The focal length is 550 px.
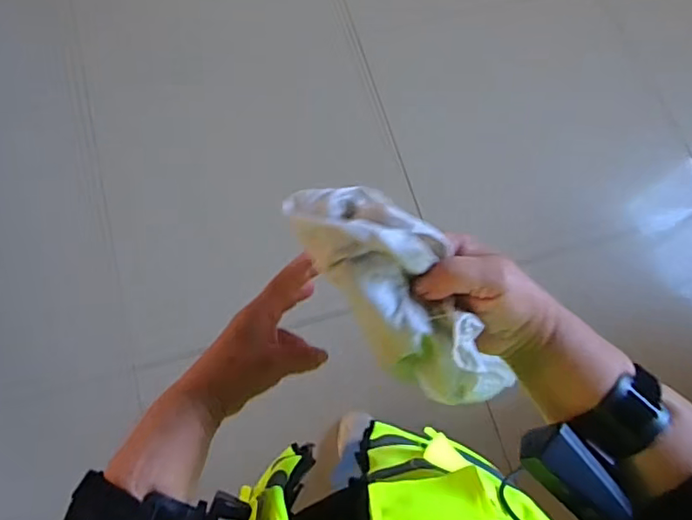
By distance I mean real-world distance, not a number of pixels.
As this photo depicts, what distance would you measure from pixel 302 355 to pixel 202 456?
0.334ft

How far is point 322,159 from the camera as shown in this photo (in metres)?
1.664

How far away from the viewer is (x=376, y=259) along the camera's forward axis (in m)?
0.333

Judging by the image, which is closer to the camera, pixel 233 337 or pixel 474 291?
pixel 474 291

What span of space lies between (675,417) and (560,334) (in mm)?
85

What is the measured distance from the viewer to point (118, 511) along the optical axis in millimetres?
353

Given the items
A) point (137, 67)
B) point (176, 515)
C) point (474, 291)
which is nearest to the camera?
point (474, 291)

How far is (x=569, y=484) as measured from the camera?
337mm

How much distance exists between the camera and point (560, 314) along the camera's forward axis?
0.354m

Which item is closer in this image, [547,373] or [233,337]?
[547,373]

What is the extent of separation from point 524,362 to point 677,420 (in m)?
0.094

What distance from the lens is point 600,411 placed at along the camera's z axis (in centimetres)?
34.2

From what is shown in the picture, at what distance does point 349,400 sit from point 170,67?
3.513 ft

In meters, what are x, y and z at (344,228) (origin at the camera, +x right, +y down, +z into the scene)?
(-0.001, -0.019, 0.322)

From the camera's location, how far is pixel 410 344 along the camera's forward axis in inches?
13.15

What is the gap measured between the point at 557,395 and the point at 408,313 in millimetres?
115

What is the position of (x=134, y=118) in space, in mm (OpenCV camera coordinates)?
(-612, -410, 1600)

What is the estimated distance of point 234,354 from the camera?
0.399 metres

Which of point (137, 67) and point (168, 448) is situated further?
point (137, 67)

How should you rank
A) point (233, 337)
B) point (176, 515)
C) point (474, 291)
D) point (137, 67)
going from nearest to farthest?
point (474, 291)
point (176, 515)
point (233, 337)
point (137, 67)

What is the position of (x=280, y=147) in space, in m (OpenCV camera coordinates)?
(-0.203, -0.345, 1.703)

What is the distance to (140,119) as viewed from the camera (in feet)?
5.298

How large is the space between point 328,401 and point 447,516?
100.7 cm
